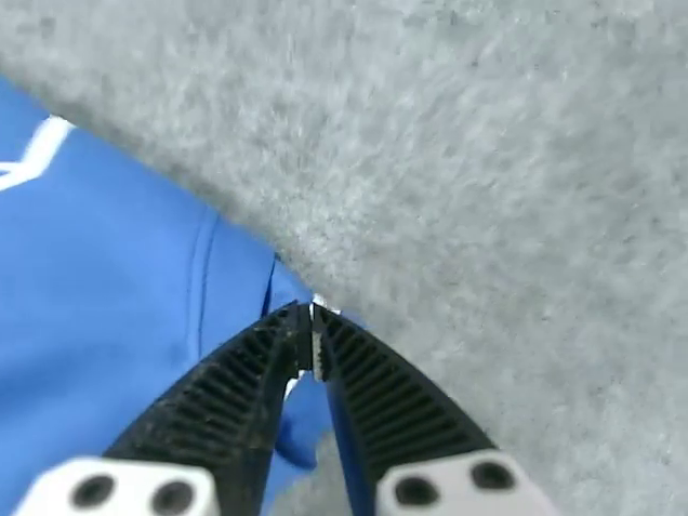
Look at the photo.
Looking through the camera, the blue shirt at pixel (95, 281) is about 0.144 m away.
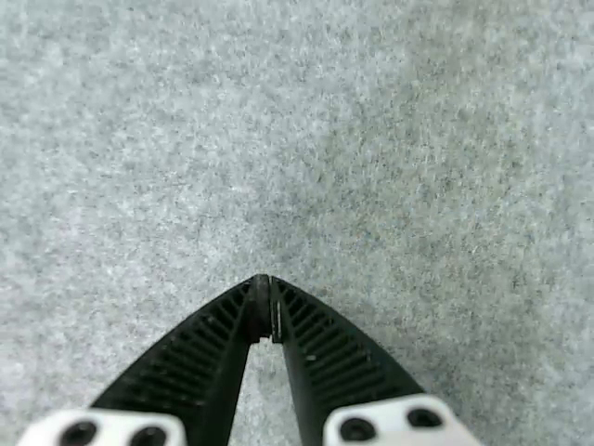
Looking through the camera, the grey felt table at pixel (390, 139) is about 0.147 m away.
